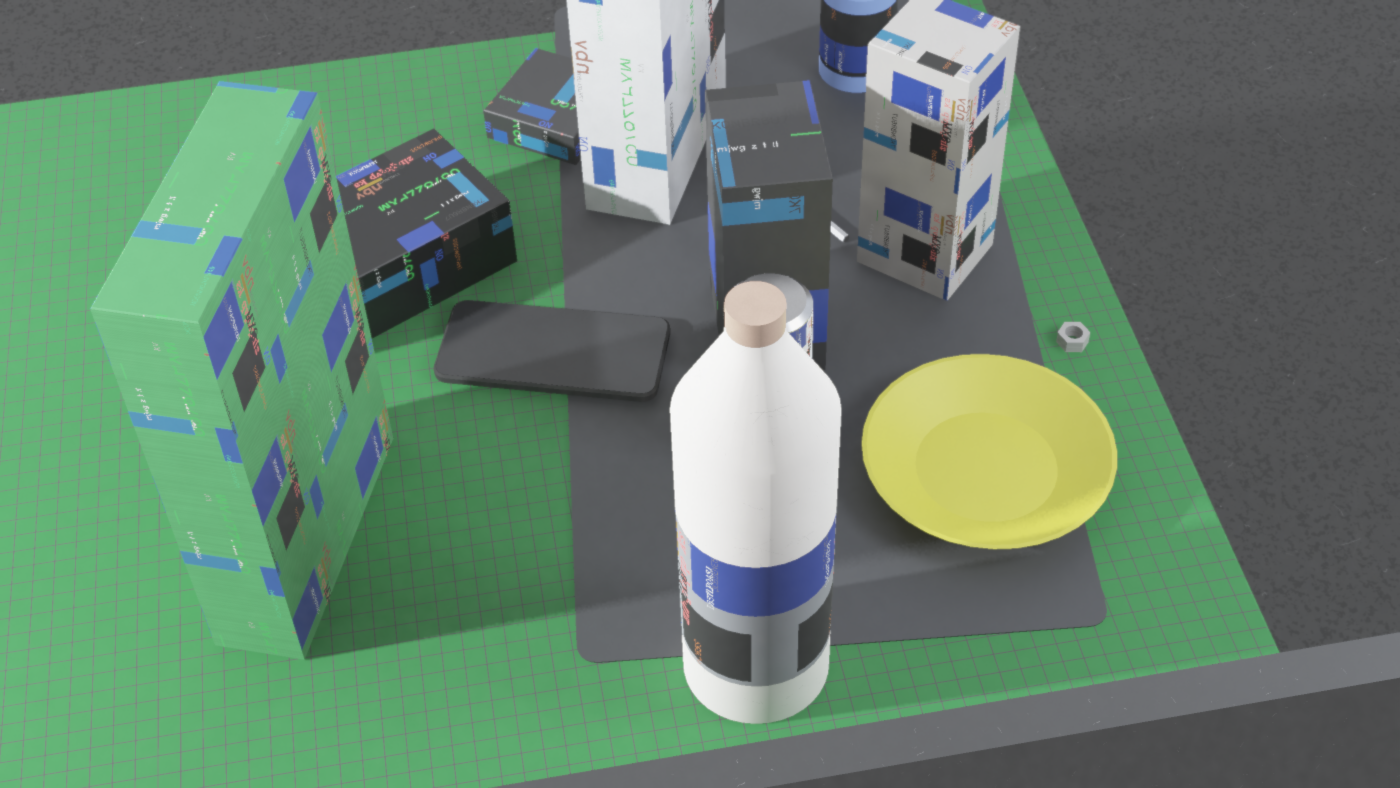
depth reading for the phone at (553, 350) (meters): 1.3
depth separation the plate at (989, 451) to the box at (538, 108) (meters): 0.2
more remote of the spot at pixel (1134, 537) and the spot at pixel (1241, 370): spot at pixel (1241, 370)
closer to camera (the spot at pixel (786, 521) vs the spot at pixel (485, 321)): spot at pixel (786, 521)
true distance the phone at (553, 350) to the box at (538, 108) (meters): 0.2
distant one of the spot at pixel (471, 201), the spot at pixel (825, 668): spot at pixel (471, 201)
range to the spot at pixel (1261, 205) (meters): 2.3
d(the plate at (989, 451), the spot at pixel (786, 521)) (meters): 0.3
